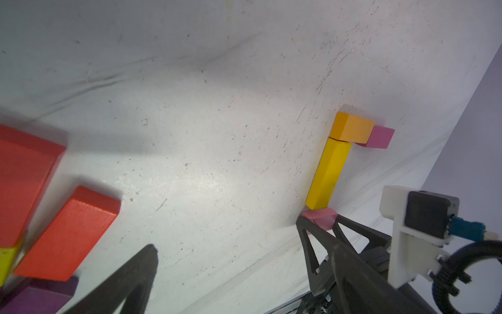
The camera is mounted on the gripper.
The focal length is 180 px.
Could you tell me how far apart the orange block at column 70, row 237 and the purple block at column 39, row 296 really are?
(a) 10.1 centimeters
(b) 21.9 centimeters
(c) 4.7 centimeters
c
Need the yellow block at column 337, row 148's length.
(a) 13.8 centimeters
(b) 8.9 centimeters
b
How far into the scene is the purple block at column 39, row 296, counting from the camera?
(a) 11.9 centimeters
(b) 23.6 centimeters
a
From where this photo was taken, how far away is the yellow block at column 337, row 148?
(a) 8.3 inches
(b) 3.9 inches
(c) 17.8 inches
a
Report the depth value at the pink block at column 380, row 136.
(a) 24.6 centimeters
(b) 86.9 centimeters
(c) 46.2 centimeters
a
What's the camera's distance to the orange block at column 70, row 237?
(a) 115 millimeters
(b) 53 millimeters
a
